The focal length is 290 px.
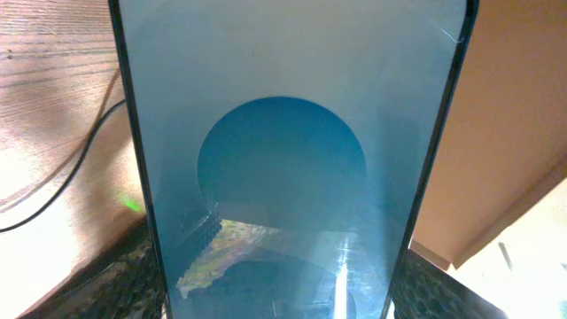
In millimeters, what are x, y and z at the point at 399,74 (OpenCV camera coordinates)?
(27, -20, 68)

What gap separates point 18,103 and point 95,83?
0.217 feet

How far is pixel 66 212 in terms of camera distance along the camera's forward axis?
12.78 inches

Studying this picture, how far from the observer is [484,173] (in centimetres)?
77.7

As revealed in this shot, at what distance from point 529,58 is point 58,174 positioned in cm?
91.2

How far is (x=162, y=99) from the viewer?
2.77 inches

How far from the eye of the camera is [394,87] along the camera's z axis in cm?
6.9

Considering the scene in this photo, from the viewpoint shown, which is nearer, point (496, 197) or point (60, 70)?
point (60, 70)

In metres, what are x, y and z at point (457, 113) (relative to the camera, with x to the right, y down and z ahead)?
(0.452, -0.120, 0.744)

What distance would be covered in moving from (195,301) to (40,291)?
0.393 m

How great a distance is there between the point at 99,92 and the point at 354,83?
0.295 m

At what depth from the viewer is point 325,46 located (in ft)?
0.218

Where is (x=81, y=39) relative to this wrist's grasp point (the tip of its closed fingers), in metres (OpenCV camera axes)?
(-0.168, -0.134, 0.142)

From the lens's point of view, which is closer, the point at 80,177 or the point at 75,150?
the point at 75,150

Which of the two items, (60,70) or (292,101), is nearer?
(292,101)

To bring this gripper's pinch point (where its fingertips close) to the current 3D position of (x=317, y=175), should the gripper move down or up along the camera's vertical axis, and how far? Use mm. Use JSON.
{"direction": "up", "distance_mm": 30}

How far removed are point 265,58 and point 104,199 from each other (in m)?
0.398

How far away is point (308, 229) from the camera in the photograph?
85 mm

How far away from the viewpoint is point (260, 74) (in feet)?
0.227

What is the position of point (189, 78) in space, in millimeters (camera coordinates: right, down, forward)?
(-23, -20, 69)

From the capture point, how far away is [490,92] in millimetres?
706

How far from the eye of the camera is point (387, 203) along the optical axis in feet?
0.266

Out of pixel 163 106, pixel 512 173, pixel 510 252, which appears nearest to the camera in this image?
pixel 163 106

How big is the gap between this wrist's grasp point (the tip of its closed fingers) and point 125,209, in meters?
0.425

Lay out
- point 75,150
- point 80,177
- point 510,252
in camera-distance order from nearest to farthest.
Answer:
1. point 75,150
2. point 80,177
3. point 510,252

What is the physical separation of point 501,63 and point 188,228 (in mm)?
845

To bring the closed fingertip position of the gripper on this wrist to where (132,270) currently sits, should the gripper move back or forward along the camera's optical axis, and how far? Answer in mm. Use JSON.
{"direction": "back", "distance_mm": 22}
